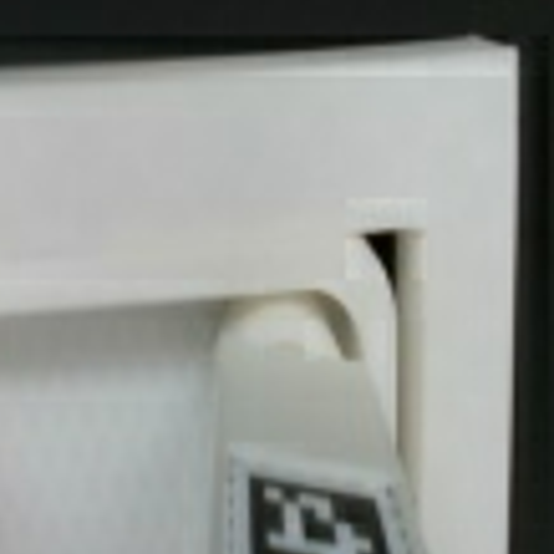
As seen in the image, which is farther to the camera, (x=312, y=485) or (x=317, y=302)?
(x=317, y=302)

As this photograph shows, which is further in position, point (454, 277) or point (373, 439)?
point (454, 277)

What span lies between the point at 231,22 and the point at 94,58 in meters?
0.03

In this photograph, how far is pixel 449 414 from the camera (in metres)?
0.18

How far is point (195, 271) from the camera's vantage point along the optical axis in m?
0.17

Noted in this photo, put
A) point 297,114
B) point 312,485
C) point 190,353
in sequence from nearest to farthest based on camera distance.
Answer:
point 312,485 < point 297,114 < point 190,353

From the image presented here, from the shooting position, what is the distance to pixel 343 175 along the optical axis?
6.78 inches

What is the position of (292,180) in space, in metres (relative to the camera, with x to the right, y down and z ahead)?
(0.003, -0.012, 0.172)

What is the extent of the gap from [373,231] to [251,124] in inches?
1.17

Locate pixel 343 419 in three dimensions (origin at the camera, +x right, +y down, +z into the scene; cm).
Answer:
(1.3, 1.6, 15.8)

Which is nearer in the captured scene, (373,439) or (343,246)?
(373,439)

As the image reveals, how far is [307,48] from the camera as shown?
0.20m

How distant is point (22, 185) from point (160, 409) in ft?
0.17

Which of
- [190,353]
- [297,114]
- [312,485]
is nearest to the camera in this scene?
[312,485]

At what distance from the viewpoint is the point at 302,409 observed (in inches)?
6.23

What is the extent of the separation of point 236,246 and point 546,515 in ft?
0.33

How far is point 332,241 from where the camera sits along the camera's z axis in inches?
6.83

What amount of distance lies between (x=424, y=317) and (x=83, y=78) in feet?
0.26

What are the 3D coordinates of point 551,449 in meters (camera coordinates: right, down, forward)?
(0.073, 0.026, 0.213)

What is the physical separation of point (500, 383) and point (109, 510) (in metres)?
0.10

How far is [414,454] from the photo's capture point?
18.3 centimetres

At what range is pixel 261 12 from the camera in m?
0.19

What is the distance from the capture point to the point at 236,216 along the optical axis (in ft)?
0.56
